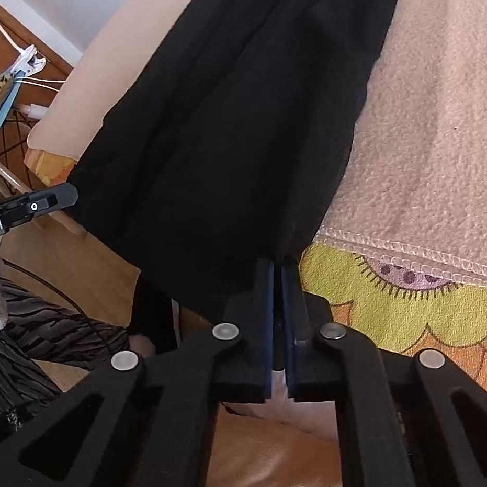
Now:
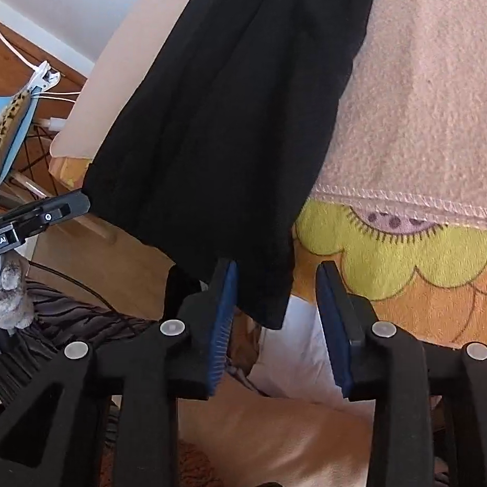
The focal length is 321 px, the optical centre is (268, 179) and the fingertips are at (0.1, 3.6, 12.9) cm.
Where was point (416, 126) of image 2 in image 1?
[438, 177]
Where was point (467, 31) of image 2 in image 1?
out of view
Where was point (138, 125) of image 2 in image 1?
[128, 128]
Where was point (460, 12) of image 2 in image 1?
out of view
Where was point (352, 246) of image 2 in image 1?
[363, 298]
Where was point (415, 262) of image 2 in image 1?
[427, 320]
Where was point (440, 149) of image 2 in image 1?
[462, 204]
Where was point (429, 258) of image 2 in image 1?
[441, 316]
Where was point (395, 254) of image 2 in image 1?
[407, 310]
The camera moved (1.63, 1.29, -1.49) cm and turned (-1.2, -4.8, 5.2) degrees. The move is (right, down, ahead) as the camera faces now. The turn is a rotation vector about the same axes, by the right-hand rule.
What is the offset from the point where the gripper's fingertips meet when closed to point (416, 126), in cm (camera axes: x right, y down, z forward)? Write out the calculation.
Match in image 1: (438, 177)
Lens distortion: too large to triangulate
Depth by eye ≈ 13.1 cm
Right of the camera ≈ 6.6 cm
Down from the camera ≈ -2.3 cm
From the fingertips = (right, down, depth) - fingertips = (6.6, -2.3, 13.1) - (0.1, 3.6, 12.9) = (6.5, -5.9, 0.2) cm
Between the fingers? no
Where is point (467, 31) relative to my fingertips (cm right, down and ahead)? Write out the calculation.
Match in image 1: out of view, so can't triangulate
Depth by eye ≈ 13.4 cm
Right of the camera ≈ 10.7 cm
Down from the camera ≈ -7.9 cm
From the fingertips = (right, down, depth) - fingertips = (10.7, -7.9, 13.4) - (0.1, 3.6, 12.9) = (10.6, -11.5, 0.5) cm
Between the fingers? no
